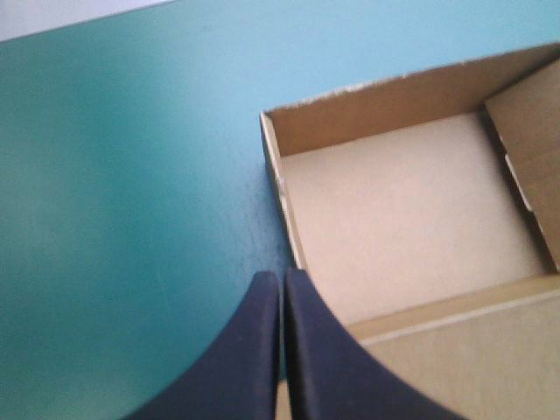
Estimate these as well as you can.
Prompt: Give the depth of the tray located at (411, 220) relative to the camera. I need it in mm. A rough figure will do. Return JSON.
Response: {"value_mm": 421}

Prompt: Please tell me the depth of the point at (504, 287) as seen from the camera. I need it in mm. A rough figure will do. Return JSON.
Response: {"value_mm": 385}

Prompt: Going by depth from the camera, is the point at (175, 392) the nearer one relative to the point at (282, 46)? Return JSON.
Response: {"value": true}

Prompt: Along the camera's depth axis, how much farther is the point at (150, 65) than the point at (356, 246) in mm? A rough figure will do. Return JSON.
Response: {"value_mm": 69}

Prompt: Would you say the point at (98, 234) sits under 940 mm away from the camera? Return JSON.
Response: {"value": true}

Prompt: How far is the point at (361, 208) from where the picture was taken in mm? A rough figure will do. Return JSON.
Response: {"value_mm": 421}

